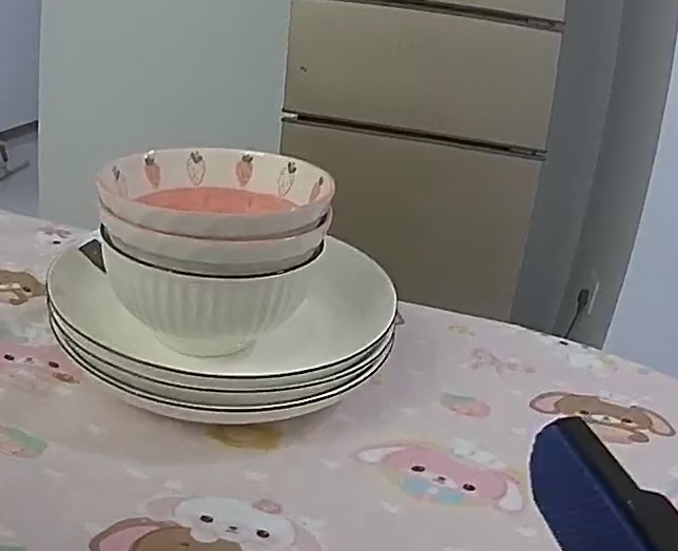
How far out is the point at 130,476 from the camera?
0.276 m

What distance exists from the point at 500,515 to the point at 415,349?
0.522 feet

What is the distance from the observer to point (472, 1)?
109.9 centimetres

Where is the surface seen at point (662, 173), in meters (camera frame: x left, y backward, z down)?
(-0.683, -1.224, -0.199)

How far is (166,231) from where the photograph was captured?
0.276m

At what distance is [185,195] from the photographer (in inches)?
14.40

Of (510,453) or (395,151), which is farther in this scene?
(395,151)

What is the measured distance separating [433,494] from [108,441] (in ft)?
0.524

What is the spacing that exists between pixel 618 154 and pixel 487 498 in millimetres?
1384

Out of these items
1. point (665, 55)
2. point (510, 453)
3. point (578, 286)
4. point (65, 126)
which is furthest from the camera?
point (65, 126)

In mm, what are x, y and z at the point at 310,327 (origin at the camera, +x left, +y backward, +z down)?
(17, -403, 32)

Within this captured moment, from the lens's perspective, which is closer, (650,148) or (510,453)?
(510,453)

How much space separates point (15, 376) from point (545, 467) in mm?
307

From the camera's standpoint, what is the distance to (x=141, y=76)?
5.846 feet

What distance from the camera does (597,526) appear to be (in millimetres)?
90

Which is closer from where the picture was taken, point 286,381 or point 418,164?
point 286,381

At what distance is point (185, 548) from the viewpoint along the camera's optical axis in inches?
9.58

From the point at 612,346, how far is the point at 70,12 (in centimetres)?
176.9

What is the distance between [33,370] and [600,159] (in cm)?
161.8

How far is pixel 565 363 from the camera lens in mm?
438

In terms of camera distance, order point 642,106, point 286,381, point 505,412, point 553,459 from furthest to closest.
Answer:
point 642,106, point 505,412, point 286,381, point 553,459

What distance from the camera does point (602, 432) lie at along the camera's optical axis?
363 mm

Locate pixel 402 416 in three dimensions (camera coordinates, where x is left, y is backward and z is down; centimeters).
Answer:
(-3.7, -35.9, 7.9)
